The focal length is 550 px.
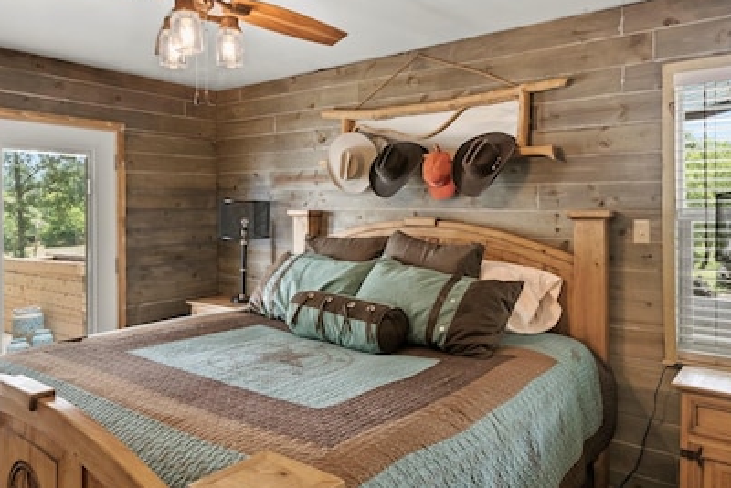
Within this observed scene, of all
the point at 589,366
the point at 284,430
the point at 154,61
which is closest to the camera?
the point at 284,430

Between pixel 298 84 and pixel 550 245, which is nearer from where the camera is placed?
pixel 550 245

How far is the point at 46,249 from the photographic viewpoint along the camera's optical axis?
3.58 meters

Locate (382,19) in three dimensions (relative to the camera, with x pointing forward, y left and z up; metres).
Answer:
(2.80, -0.09, 1.15)

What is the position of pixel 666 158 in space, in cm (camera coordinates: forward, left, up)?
(246, -136, 39)

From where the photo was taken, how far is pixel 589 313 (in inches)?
103

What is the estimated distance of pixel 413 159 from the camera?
3197 mm

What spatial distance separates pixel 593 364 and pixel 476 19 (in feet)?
5.85

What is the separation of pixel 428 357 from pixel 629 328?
1070 millimetres

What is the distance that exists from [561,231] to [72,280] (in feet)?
10.2

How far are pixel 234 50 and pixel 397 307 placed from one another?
121 cm

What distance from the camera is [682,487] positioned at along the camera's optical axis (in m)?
2.13

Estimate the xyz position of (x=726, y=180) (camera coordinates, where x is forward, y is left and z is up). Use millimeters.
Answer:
(2362, -1572, 280)

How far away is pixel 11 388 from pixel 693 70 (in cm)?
286

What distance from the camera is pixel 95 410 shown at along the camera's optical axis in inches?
64.3

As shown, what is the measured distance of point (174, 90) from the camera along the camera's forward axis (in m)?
4.24

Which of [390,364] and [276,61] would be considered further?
[276,61]

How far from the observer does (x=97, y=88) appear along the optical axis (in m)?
3.78

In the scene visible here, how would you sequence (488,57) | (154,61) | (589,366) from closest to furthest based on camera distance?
(589,366)
(488,57)
(154,61)

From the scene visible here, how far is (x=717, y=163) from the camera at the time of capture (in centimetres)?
238

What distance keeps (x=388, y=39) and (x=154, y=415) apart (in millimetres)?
2381

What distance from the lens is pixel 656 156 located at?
2.50m

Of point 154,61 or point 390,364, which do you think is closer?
point 390,364
